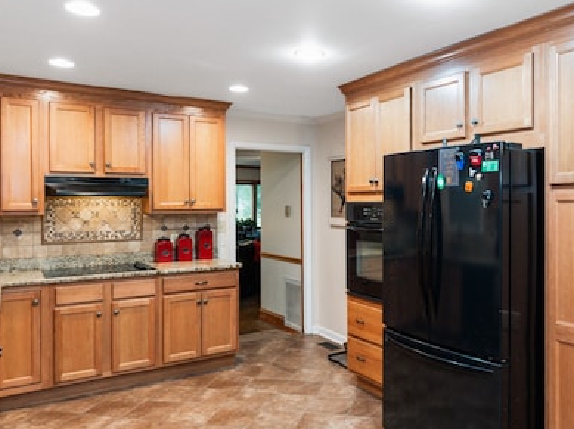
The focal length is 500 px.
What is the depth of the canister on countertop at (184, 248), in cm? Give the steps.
Edge pixels: (184, 232), (184, 261)
Real size ~ 26.9 cm
Apparent size = 261 - 232 = 29 px
Distance = focal length * real size / apparent size = 500 * 26.9 / 29 = 463.8 cm
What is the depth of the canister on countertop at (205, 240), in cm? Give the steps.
Edge pixels: (204, 225), (204, 260)
Real size ~ 33.5 cm
Apparent size = 260 - 225 = 35 px
Distance = focal length * real size / apparent size = 500 * 33.5 / 35 = 478.6 cm
